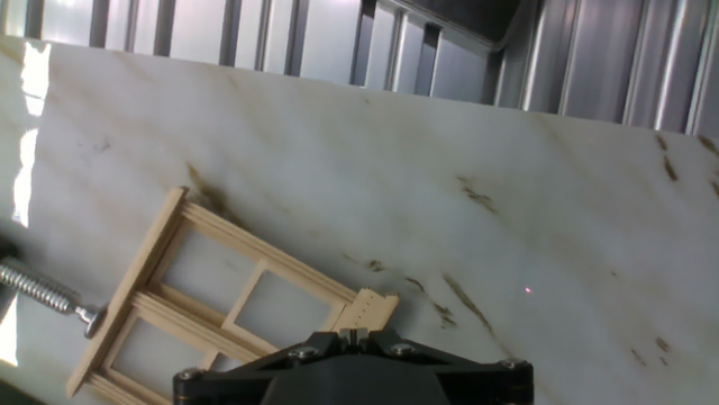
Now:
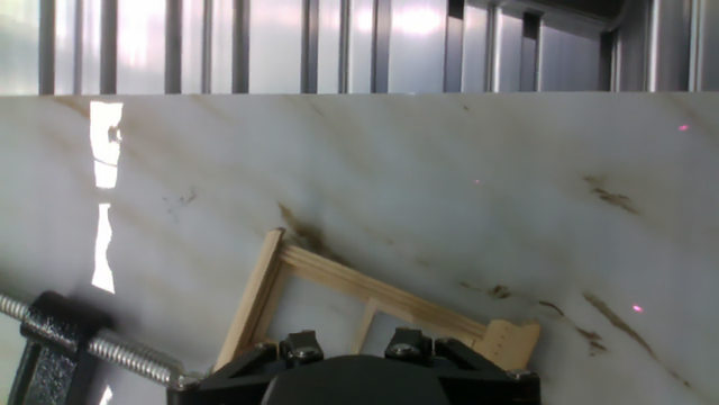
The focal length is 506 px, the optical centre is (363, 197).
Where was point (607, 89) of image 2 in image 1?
[491, 103]
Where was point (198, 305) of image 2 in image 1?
[102, 246]
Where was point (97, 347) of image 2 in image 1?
[0, 273]
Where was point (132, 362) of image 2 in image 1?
[32, 290]
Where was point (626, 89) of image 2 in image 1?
[504, 104]
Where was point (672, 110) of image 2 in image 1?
[538, 129]
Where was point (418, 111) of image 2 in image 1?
[324, 98]
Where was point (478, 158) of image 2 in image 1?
[371, 147]
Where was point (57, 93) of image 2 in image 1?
out of view
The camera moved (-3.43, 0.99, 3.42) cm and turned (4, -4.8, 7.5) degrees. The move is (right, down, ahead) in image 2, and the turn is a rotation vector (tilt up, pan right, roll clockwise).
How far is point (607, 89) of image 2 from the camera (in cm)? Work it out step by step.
Same point in image 1: (491, 103)
Lens distortion: small
Without the rotation = (491, 103) rotated by (-4, 4.8, -7.5) degrees = (524, 118)
Parallax in x = 524 - 607 = -83 px
Pixels from centre = 524 - 363 = 161 px
Depth = (focal length · move right - pixels from centre · move ahead) / parallax = (506 · (-3.43) - 161 · 3.42) / (-83) = (-1735.58 - 550.62) / (-83) = -2286.2 / (-83) = 27.5 cm
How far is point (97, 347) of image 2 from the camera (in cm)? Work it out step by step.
Same point in image 1: (0, 273)
Lens distortion: small
Without the rotation = (0, 273) rotated by (-4, 4.8, -7.5) degrees = (70, 347)
Parallax in x = 70 - 97 = -27 px
Pixels from centre = 70 - 363 = -293 px
Depth = (focal length · move right - pixels from centre · move ahead) / parallax = (506 · (-3.43) - (-293) · 3.42) / (-27) = (-1735.58 - (-1002.06)) / (-27) = -733.52 / (-27) = 27.2 cm
